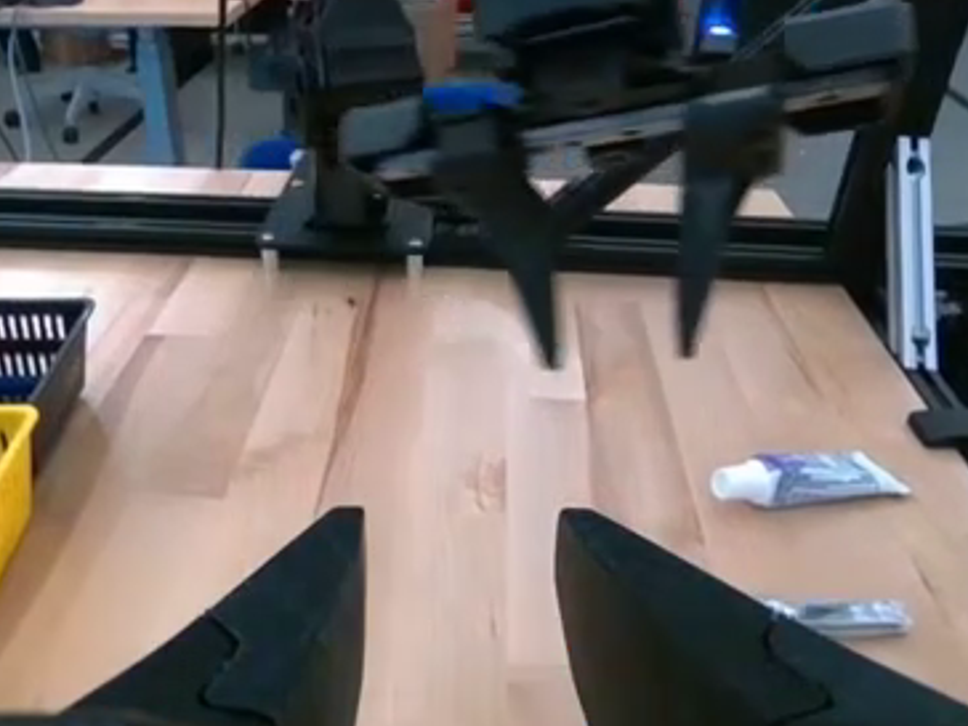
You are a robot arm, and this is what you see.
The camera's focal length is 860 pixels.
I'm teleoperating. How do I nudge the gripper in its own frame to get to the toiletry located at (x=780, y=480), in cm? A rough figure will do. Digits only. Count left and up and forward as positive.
[-18, -12, 28]
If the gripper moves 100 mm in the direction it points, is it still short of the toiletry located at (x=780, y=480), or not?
yes
